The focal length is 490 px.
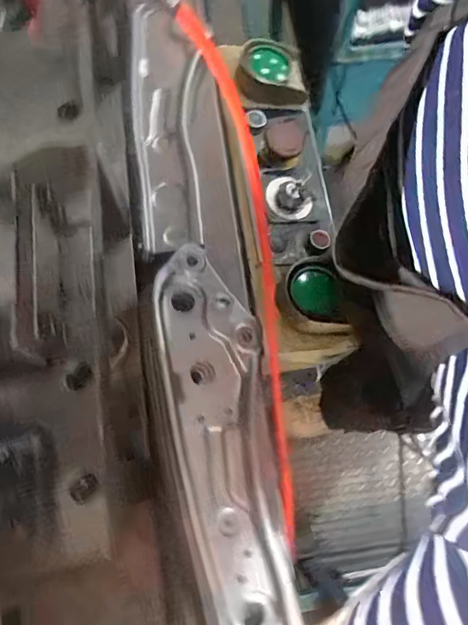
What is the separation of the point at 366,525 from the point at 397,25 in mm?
1242

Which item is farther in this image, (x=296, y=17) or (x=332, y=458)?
(x=332, y=458)

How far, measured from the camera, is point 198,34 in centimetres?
34.3

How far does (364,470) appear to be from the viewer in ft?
4.232

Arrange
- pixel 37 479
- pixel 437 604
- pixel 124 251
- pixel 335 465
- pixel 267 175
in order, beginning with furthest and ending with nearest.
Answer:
pixel 335 465 → pixel 267 175 → pixel 124 251 → pixel 37 479 → pixel 437 604

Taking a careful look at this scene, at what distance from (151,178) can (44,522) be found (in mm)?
462

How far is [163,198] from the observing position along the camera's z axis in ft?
2.152

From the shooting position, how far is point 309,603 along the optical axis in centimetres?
88.3

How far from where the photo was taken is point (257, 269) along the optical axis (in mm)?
648

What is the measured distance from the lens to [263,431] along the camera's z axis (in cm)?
50.0

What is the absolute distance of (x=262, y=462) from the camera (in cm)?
49.3

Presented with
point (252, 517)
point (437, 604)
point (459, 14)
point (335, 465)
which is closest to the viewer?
point (437, 604)

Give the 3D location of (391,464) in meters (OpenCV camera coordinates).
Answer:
(0.413, 0.398, 1.286)

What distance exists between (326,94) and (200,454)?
948mm

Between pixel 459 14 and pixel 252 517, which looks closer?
pixel 459 14

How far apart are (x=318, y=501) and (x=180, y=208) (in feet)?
3.002

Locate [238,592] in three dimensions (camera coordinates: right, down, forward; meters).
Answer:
(0.004, 0.254, 0.446)

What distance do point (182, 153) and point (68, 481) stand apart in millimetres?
480

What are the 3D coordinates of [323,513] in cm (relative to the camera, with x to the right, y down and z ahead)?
(22.9, 51.4, 125.9)

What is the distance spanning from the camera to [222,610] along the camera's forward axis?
446 mm

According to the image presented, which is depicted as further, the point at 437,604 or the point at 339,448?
the point at 339,448

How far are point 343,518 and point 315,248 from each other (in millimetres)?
858

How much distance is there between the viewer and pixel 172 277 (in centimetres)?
51.1
